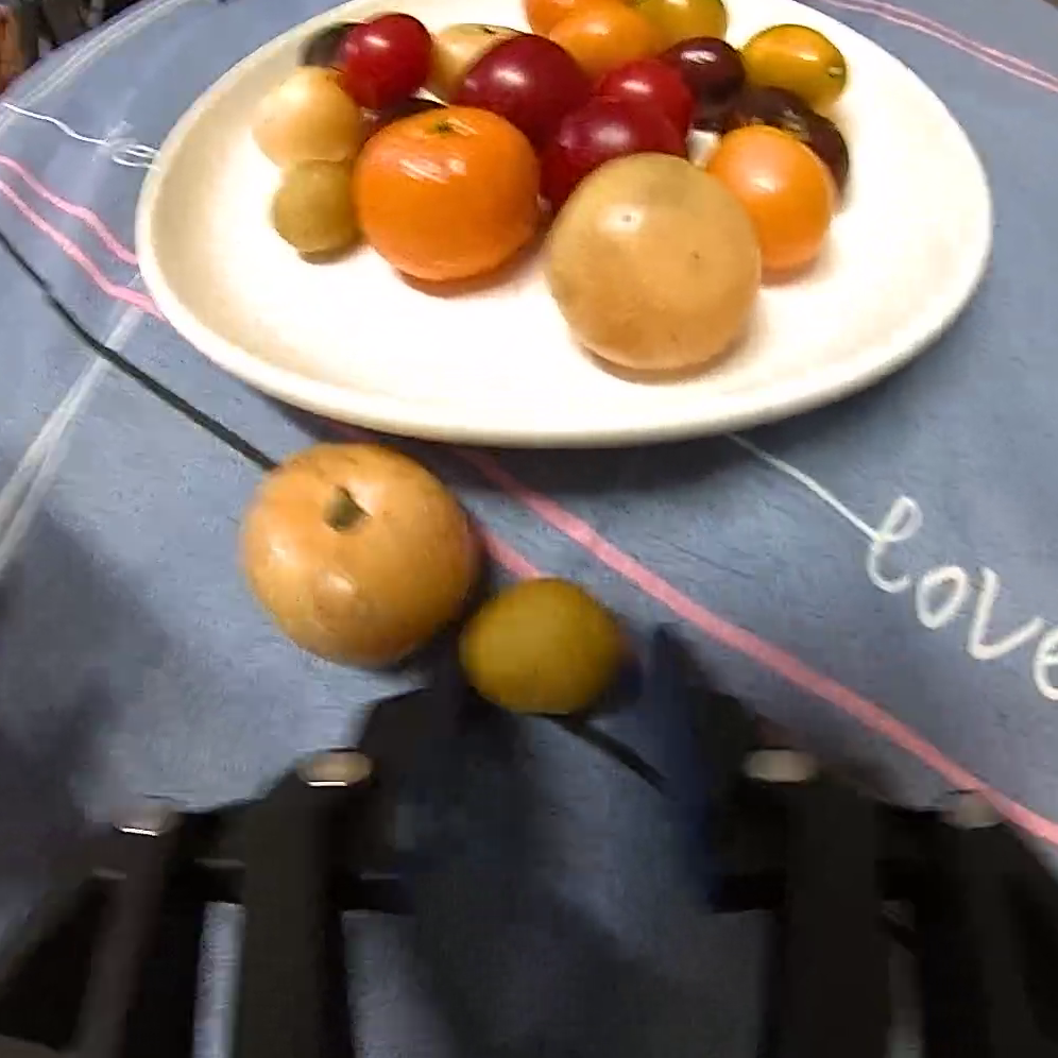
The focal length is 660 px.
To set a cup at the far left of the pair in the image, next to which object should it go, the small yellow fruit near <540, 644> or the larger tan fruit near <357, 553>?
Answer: the larger tan fruit
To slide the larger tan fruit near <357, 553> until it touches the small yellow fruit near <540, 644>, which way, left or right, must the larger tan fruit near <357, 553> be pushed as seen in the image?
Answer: right
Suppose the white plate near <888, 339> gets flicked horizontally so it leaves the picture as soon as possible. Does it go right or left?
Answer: right
